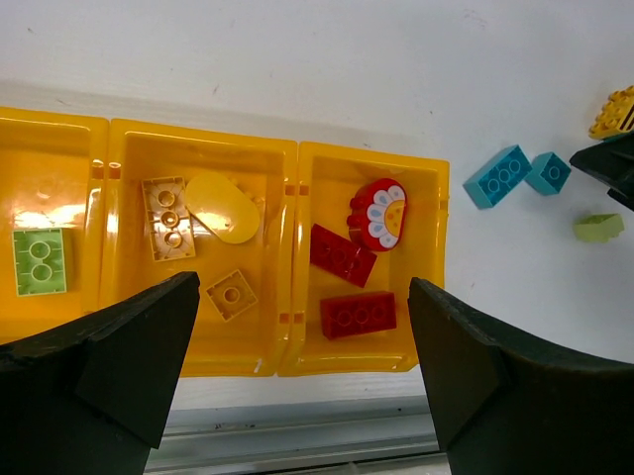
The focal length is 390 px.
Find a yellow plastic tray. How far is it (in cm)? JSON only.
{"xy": [333, 172], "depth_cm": 31.5}
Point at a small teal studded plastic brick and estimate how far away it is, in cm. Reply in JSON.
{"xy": [509, 167], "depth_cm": 38.2}
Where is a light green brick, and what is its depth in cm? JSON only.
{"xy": [43, 251], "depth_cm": 27.7}
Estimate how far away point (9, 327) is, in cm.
28.6
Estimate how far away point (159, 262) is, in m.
0.309
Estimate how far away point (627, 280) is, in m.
0.449
